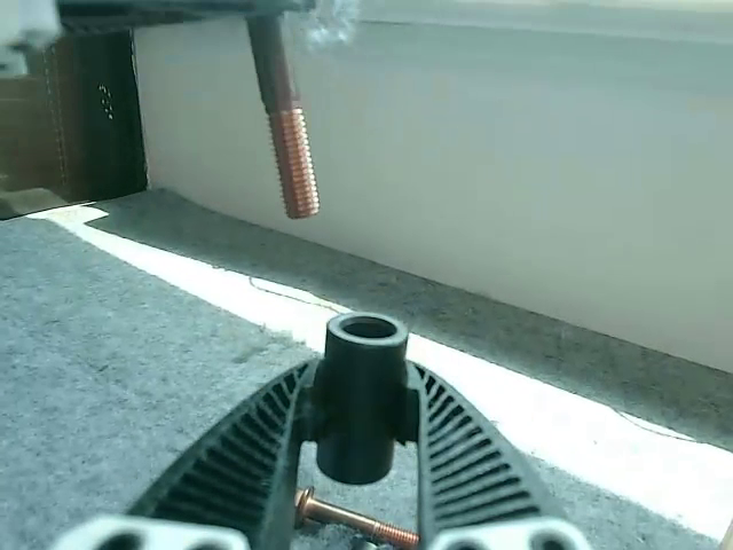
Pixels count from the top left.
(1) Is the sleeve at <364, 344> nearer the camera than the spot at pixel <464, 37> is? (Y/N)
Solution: Y
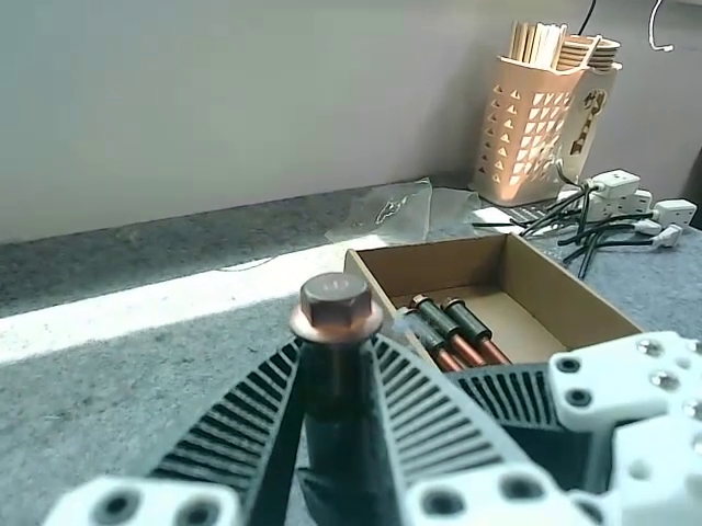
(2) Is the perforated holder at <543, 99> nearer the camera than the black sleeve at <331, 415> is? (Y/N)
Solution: N
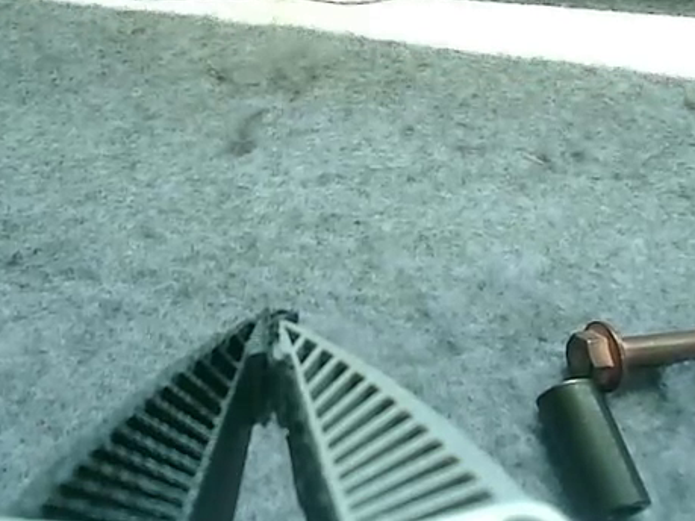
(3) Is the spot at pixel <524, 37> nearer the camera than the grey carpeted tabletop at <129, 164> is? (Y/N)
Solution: N
